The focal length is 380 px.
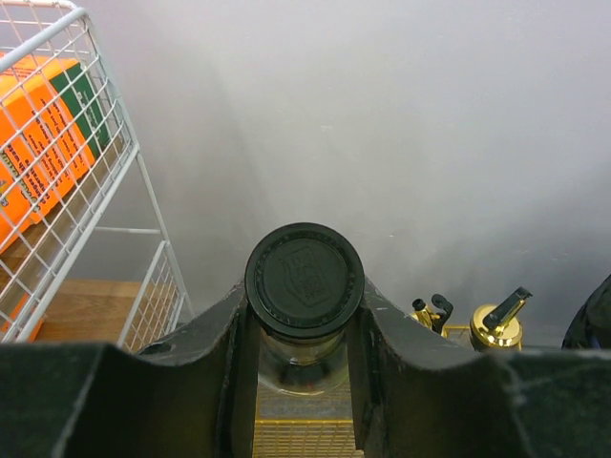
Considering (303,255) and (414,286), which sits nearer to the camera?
(303,255)

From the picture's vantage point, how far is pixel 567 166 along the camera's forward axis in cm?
38.8

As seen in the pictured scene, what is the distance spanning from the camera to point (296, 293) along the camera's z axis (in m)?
0.100

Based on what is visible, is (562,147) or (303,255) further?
(562,147)

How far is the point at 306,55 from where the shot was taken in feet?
1.042

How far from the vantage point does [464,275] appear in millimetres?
524

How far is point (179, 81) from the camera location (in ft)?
1.106

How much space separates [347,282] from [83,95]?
16.6cm

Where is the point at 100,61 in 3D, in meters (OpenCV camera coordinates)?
(-0.109, -0.087, 0.191)

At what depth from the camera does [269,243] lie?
106mm

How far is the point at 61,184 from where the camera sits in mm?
171

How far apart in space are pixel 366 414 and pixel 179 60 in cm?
32.7

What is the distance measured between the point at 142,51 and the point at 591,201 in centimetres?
49.0

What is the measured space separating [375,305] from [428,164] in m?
0.322

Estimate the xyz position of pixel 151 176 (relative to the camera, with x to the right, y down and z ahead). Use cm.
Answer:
(-18.0, -5.9, 41.9)

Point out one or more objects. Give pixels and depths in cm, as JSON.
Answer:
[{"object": "black-capped bottle", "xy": [304, 279], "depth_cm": 10.1}]

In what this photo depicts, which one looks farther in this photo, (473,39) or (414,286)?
(414,286)

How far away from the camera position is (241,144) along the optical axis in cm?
38.4
